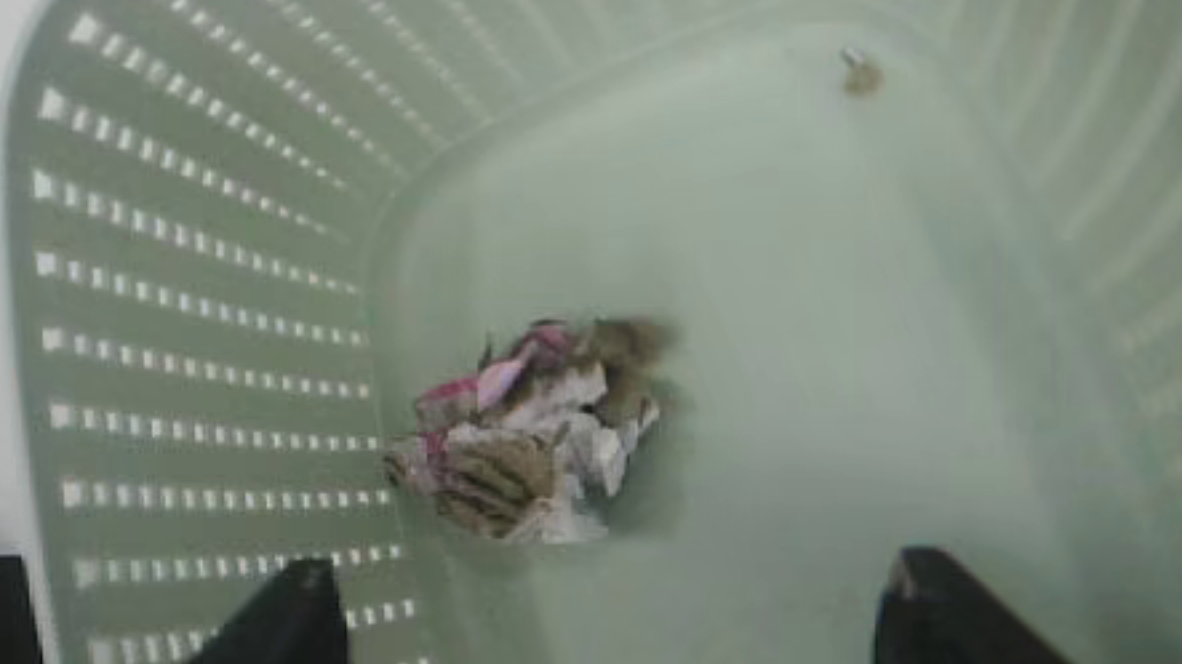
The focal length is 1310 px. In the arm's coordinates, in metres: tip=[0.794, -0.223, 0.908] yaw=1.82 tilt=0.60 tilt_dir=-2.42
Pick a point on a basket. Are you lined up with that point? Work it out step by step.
Basket: pixel (796, 46)
Where the gripper would land if it went straight down: (786, 518)
Offset right in the image: about 0.003 m
Offset up in the image: about 0.088 m
Image right, in the arm's axes = (cos(yaw), sin(yaw)) = (cos(1.82), sin(1.82)) = (-0.247, 0.969)
Image up, in the arm's axes = (-sin(yaw), cos(yaw)) = (-0.969, -0.247)
Move = offset right * image right + offset up * image up = 0.003 * (-0.247, 0.969) + 0.088 * (-0.969, -0.247) = (-0.086, -0.019) m
Goal = tip + move = (0.794, -0.223) + (-0.086, -0.019) = (0.708, -0.242) m
Distance to move = sqrt((-0.086)^2 + (-0.019)^2) = 0.088 m
Lined up (within 0.02 m)? 0.088 >= 0.02, so no
